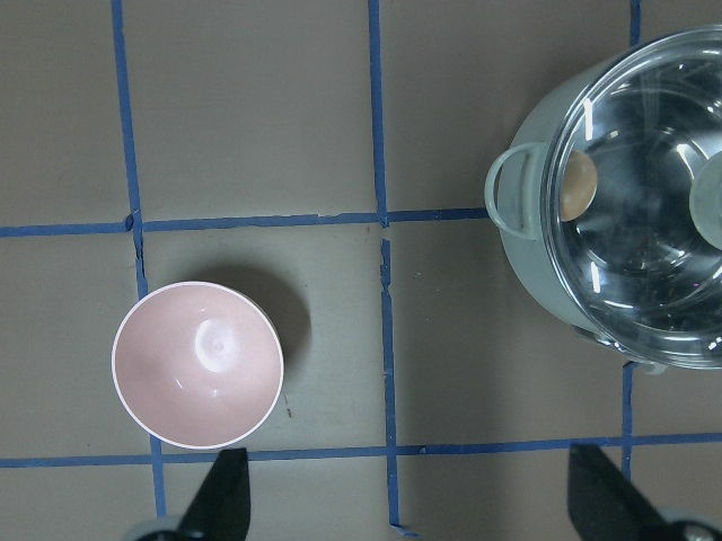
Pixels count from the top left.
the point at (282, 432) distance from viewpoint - 53.3 cm
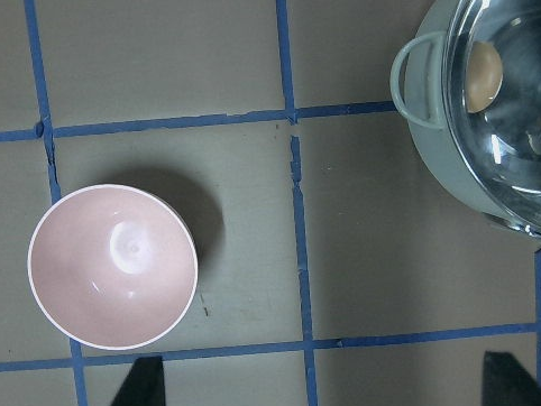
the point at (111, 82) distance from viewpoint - 50.2 cm
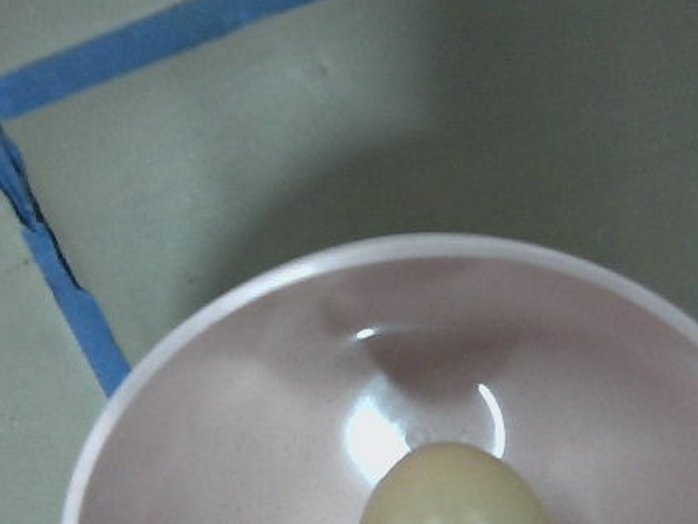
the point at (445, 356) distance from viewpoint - 20.1 cm
